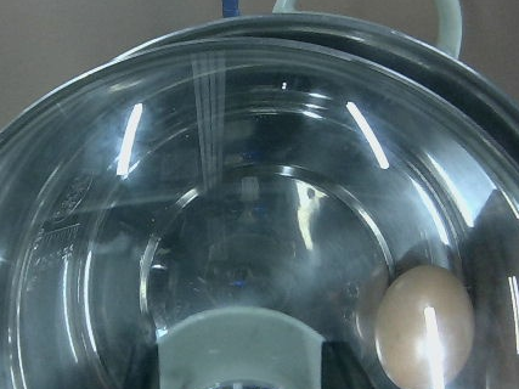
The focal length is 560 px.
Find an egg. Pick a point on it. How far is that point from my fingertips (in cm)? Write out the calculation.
Where the fingertips would meet: pixel (239, 379), depth ≈ 16.0 cm
Egg: pixel (426, 328), depth ≈ 25.7 cm
Ahead = object depth - fingertip depth = 25.7 - 16.0 = 9.7 cm
Right of the fingertips ≈ 9.2 cm
Down from the fingertips ≈ 1.4 cm
Distance = √(ahead² + right² + down²) = √(9.7² + 9.2² + 1.4²) = 13.4 cm
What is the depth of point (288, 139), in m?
0.264
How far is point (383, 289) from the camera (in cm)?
28.3
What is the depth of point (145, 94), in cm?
22.2
